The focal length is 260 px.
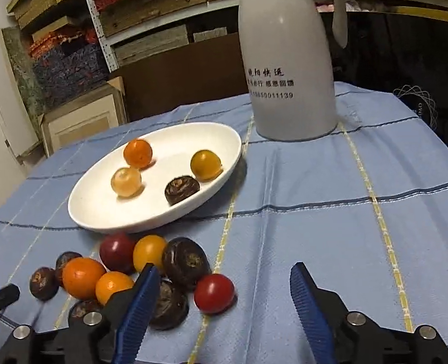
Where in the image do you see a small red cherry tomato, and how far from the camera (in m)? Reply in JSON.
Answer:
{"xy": [213, 292], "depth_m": 0.174}

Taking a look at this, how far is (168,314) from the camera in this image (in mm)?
172

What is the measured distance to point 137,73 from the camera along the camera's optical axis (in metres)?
1.151

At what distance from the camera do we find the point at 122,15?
0.996m

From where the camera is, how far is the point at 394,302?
0.146m

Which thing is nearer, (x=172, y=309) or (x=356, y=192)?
(x=172, y=309)

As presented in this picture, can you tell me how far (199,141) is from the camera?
0.419 m

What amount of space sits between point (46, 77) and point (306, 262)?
5.789ft

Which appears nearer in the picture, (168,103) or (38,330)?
(38,330)

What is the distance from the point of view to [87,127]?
125.1cm

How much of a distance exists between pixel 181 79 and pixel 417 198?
112.6 cm

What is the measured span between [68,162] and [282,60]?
55.0cm

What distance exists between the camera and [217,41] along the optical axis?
1045mm

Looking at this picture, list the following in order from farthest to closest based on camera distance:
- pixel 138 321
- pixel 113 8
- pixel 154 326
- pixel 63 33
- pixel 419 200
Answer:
pixel 63 33, pixel 113 8, pixel 419 200, pixel 154 326, pixel 138 321

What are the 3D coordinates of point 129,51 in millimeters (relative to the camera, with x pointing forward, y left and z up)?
(1149, 476, 671)

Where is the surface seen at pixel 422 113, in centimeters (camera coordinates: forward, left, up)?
(91.2, -90.5, 33.6)

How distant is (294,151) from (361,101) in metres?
0.217

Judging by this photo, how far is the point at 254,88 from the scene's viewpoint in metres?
0.372
